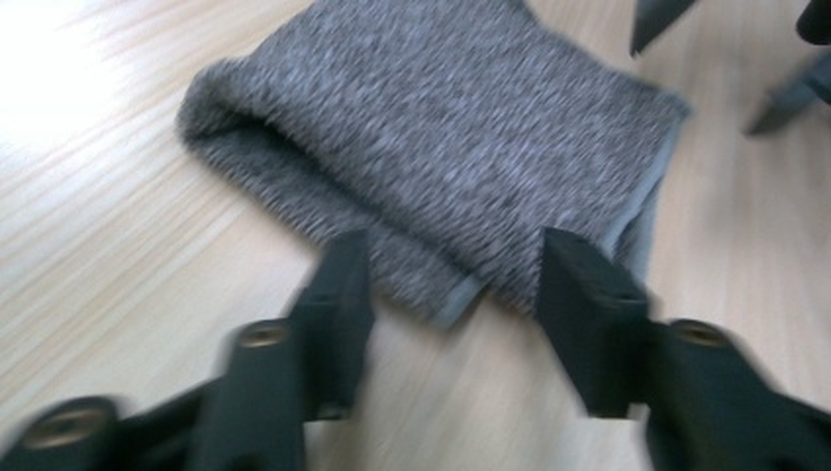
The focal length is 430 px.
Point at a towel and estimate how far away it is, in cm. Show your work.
Pixel: (414, 122)
Endpoints: (271, 36), (645, 266)
Span in pixels = sqrt((645 - 271)**2 + (266 - 36)**2) = 439 px
Real span ~ 14.2 cm
Distance from the camera = focal length * real span / span in pixels = 430 * 14.2 / 439 = 13.9 cm
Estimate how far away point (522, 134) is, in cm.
15.7
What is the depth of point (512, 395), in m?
0.119
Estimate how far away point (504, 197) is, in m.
0.129
